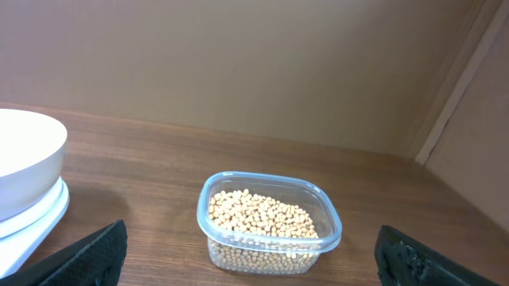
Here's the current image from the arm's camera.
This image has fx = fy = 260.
The distance separating the white bowl at (33, 132) from the fingertips is 14.2 inches.
